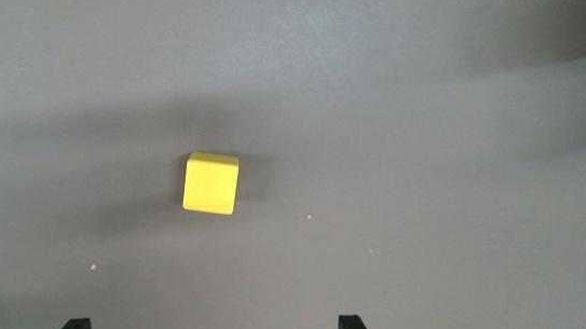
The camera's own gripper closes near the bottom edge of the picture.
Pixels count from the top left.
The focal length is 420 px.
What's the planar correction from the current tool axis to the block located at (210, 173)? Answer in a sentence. Go 0.018 m to the left and 0.031 m up.
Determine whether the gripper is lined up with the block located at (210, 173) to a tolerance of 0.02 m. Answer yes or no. no
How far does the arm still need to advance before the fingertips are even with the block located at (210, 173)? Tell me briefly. 0.239 m from the fingertips.
